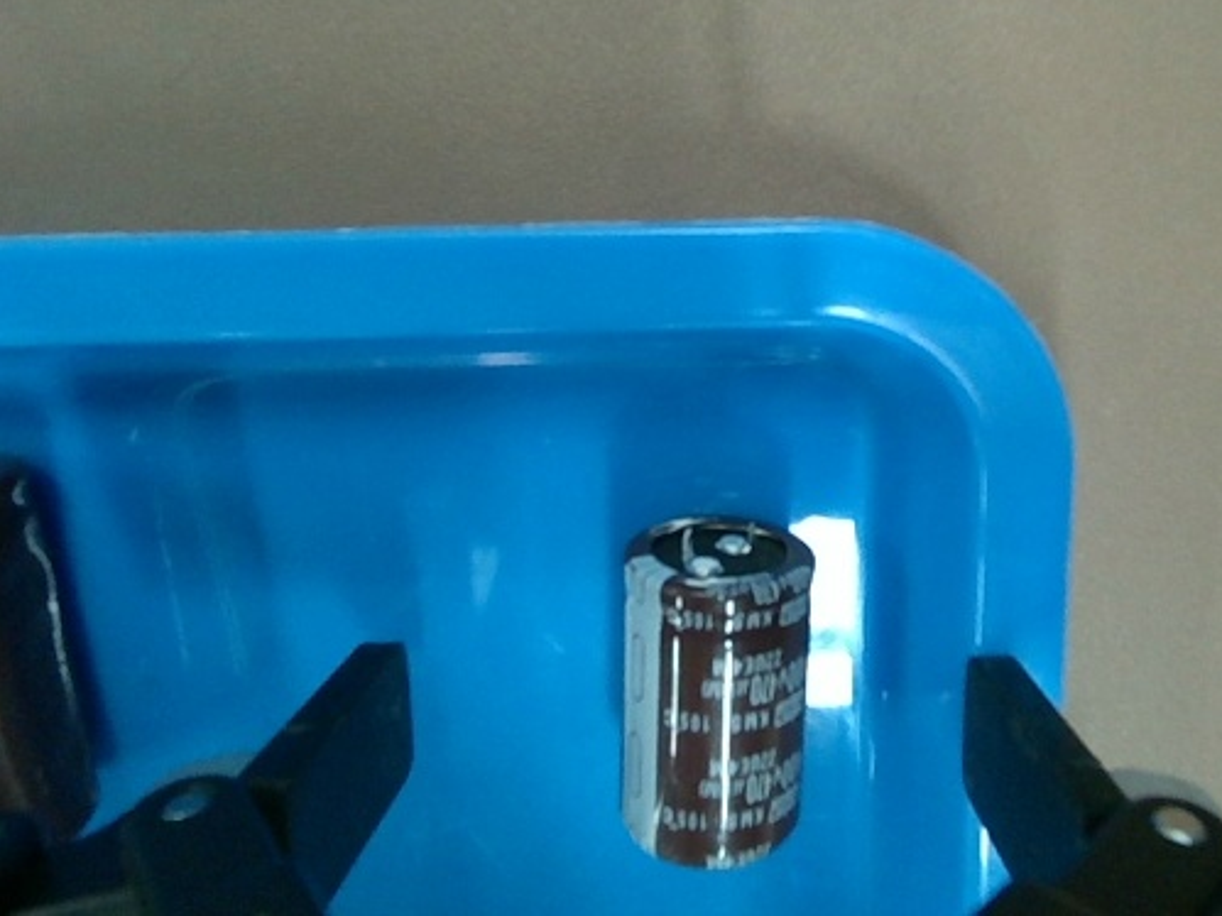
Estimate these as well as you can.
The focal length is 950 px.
- What would you say the width of the capacitor is in centimetres?
- 2.7 cm
- What length does the capacitor have in centimetres?
- 5.2 cm
